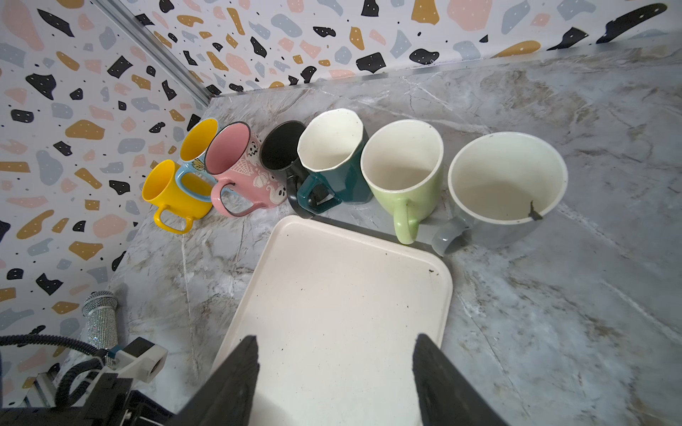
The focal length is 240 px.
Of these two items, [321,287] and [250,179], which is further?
[250,179]

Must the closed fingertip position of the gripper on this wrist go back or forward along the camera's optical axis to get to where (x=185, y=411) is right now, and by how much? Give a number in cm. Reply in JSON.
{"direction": "back", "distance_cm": 3.5}

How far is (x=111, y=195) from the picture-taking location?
0.58 metres

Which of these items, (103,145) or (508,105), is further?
(103,145)

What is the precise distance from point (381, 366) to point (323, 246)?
159 millimetres

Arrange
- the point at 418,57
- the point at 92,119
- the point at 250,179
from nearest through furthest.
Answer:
the point at 250,179, the point at 418,57, the point at 92,119

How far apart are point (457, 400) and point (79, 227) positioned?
0.78 m

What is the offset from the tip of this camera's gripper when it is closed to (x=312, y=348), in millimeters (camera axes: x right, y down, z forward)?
(-29, 112, 207)

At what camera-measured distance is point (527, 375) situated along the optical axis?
21.7 centimetres

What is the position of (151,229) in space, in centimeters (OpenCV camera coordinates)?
(-43.0, 4.1, 55.9)

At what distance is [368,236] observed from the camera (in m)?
0.32

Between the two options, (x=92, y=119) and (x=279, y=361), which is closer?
(x=279, y=361)

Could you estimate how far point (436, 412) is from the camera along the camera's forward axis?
0.248ft

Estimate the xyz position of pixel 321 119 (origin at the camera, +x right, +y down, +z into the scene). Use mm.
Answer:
(-18, -107, 301)

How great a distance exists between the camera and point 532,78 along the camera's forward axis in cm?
32.7

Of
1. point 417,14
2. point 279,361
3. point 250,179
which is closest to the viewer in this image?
point 279,361

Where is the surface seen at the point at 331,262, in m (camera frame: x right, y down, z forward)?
(-0.005, 0.068, 0.337)

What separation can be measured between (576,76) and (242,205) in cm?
53.6

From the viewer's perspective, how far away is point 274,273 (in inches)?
14.51

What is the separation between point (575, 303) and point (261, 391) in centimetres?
35.5

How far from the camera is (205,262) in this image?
0.44 m

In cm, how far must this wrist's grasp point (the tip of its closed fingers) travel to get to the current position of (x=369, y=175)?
19.1

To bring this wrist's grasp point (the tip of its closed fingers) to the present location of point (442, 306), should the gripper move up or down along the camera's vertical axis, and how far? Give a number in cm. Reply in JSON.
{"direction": "down", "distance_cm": 4.7}

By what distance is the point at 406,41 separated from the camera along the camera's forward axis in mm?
416

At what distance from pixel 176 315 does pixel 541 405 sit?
507 mm

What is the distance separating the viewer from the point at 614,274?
0.22 m

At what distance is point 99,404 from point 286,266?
8.76 inches
